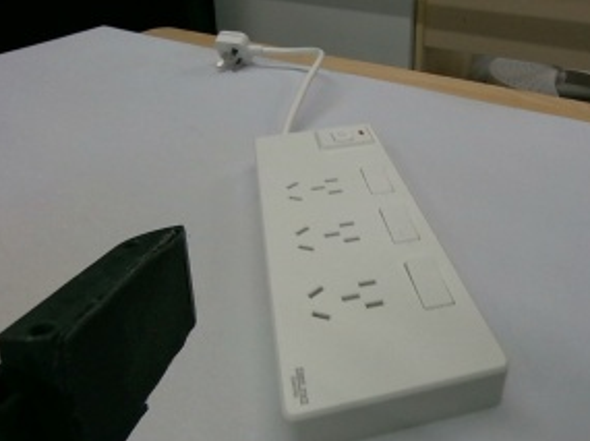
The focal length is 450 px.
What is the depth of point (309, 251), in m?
0.220
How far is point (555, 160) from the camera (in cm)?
33.2
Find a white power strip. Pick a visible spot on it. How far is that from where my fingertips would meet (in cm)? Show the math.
Where the fingertips would meet: pixel (399, 237), depth ≈ 11.2 cm
White power strip: pixel (392, 363), depth ≈ 16.9 cm
Ahead = object depth - fingertip depth = 16.9 - 11.2 = 5.7 cm
Right of the fingertips ≈ 0.2 cm
Down from the fingertips ≈ 5.1 cm
Distance = √(ahead² + right² + down²) = √(5.7² + 0.2² + 5.1²) = 7.7 cm
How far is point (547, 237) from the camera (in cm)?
26.3
